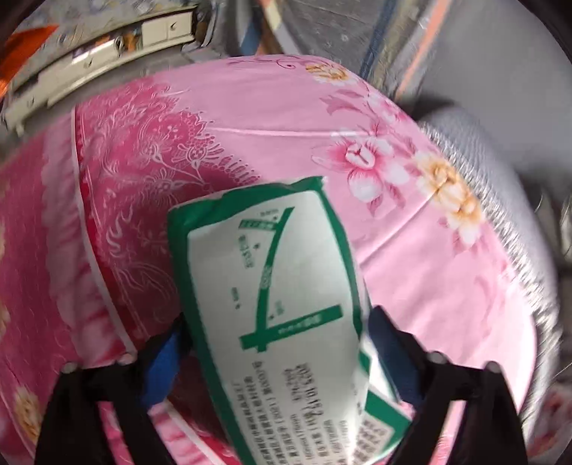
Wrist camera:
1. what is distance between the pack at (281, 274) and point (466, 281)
8.0 in.
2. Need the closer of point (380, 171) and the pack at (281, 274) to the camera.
The pack at (281, 274).
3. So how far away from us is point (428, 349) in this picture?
5.4 in.
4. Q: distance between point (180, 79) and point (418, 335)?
14.4 in.
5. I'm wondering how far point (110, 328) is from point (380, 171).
9.9 in.
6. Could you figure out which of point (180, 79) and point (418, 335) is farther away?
Point (180, 79).
